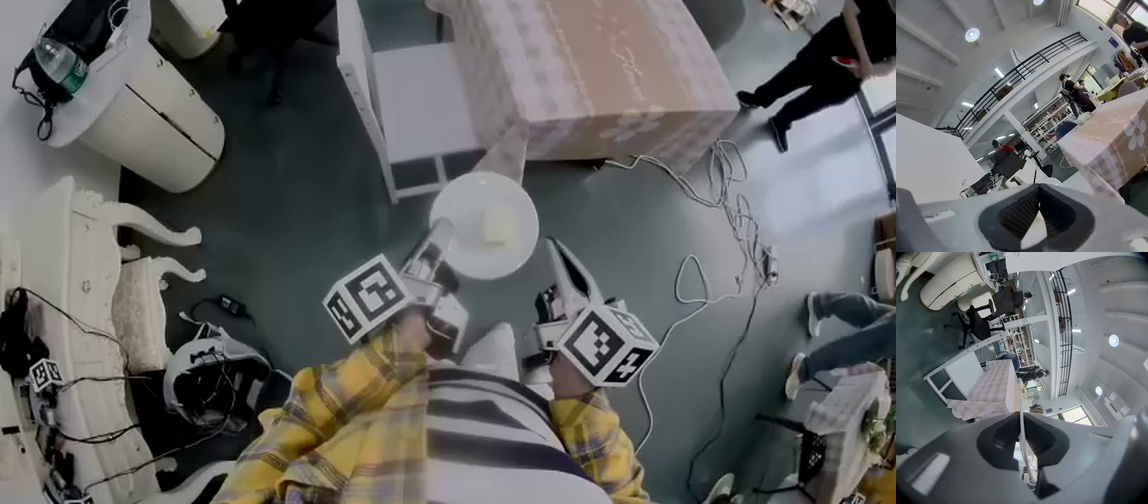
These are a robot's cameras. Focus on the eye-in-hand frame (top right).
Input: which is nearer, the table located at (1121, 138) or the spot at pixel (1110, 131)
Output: table located at (1121, 138)
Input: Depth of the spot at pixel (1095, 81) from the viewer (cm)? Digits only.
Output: 432.6
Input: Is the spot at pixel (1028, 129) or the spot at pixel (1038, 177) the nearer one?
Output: spot at pixel (1038, 177)
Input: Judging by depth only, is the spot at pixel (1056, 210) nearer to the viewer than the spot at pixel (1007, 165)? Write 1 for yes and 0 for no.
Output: 1
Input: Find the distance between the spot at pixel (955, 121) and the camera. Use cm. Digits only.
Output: 460.5
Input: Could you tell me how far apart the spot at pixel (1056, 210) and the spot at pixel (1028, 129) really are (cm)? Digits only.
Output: 352.6
